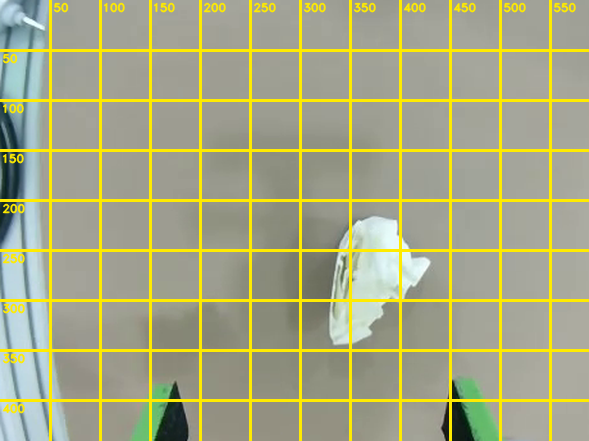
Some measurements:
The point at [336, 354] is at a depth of 0.224 m.
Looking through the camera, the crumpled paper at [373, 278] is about 0.209 m away.
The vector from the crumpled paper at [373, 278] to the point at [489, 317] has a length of 0.072 m.
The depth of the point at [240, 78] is 0.227 m.
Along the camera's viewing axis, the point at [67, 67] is 0.226 m out.
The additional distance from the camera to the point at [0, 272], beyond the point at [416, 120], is 0.137 m.
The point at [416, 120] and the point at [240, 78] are 0.092 m apart.
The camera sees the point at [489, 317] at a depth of 0.225 m.
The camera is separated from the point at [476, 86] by 0.229 m.
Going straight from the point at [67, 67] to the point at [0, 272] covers 0.237 m.
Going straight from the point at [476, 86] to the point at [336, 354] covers 0.160 m.
